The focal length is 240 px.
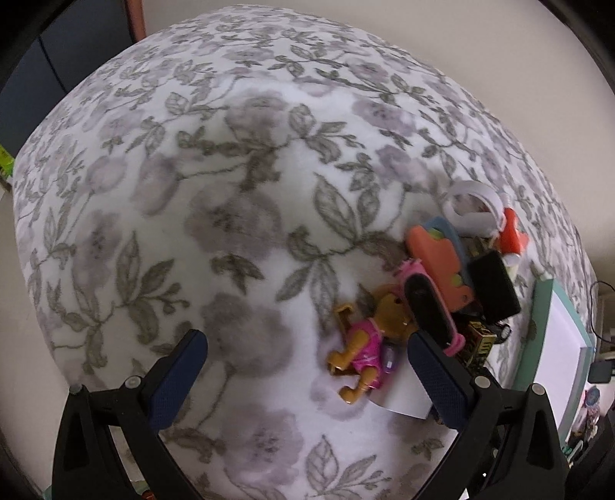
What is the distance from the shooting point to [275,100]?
195mm

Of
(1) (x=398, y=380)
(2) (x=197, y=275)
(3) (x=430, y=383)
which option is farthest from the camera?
(2) (x=197, y=275)

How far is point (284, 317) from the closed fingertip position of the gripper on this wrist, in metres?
0.022

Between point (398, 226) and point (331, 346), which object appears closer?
point (331, 346)

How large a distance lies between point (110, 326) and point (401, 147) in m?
0.302

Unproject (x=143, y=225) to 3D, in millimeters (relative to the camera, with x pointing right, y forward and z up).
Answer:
(-127, 150, 31)

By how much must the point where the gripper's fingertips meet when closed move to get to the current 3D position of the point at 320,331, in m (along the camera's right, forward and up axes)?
(0.009, 0.018, -0.009)

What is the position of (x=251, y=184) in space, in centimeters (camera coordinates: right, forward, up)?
(-4.2, 16.8, 6.0)

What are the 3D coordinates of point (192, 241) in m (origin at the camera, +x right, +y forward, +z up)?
(-0.080, 0.152, 0.016)

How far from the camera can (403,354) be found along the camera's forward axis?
0.415ft

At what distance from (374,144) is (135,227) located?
0.721ft

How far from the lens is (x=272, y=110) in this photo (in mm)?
190

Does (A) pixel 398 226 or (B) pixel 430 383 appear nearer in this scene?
(B) pixel 430 383

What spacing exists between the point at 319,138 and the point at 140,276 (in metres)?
0.184

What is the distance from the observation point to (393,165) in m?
0.191

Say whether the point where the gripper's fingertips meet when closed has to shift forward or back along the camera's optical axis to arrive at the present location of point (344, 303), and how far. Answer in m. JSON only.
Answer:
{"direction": "forward", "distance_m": 0.024}

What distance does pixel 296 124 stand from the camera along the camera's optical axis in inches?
7.42

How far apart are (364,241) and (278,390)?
0.119 m

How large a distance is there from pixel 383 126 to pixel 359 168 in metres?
0.074

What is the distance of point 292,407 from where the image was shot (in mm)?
134

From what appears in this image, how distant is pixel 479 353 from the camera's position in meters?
0.112

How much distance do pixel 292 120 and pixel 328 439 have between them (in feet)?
0.860

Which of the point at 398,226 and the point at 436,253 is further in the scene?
the point at 398,226

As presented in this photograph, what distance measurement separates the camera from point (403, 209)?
180 mm

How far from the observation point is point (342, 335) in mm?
150

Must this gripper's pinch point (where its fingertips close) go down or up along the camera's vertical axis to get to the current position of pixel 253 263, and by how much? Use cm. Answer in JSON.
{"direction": "up", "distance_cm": 3.5}

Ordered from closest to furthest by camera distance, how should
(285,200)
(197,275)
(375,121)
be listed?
(197,275), (285,200), (375,121)
